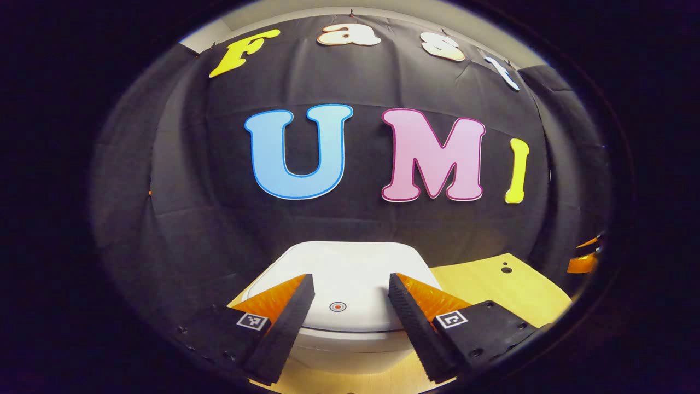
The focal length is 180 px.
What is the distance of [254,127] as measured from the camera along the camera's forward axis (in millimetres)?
420

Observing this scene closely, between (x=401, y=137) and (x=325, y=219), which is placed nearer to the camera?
(x=401, y=137)

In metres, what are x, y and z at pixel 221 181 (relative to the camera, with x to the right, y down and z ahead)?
(-0.449, -0.082, 0.486)

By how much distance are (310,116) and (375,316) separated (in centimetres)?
50.0

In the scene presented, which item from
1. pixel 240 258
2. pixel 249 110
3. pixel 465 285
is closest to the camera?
pixel 249 110

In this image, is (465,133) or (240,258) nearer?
(465,133)

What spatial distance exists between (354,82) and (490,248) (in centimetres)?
90.2

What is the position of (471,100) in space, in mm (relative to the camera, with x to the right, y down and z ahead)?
(429, -412, 402)

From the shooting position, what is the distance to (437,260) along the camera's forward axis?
1.911 feet

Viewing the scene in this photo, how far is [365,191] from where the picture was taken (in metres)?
0.496

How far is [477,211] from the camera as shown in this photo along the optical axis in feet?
1.679

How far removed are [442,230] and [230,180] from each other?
744 millimetres

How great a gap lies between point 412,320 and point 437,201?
49.3cm

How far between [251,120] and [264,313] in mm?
549

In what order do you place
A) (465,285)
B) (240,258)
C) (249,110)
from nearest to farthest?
(249,110) → (465,285) → (240,258)

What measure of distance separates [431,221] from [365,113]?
426mm

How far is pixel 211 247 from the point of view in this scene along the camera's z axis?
20.63 inches

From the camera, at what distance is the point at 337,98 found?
410mm

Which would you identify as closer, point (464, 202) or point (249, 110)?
point (249, 110)

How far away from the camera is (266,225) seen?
1.783 ft

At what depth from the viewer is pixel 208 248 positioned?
20.25 inches

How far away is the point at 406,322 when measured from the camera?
0.277ft

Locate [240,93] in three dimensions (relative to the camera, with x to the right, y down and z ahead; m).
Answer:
(-0.358, -0.407, 0.378)
